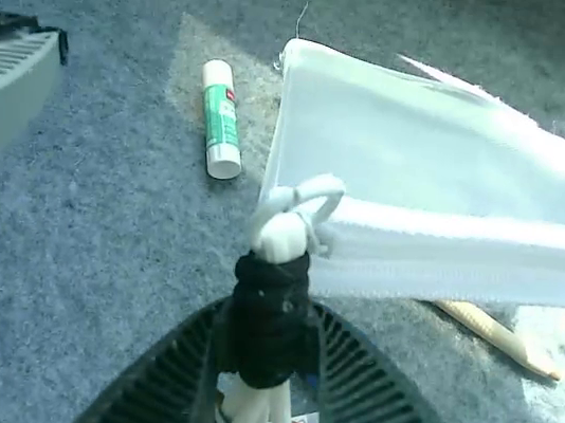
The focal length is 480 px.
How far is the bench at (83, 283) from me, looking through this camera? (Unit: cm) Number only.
26.1
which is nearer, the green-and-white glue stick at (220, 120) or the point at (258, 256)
point at (258, 256)
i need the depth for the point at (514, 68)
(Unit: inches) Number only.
13.0
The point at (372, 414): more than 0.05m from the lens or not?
yes
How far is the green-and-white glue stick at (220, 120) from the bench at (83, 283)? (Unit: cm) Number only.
12.2
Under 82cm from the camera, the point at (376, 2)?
yes
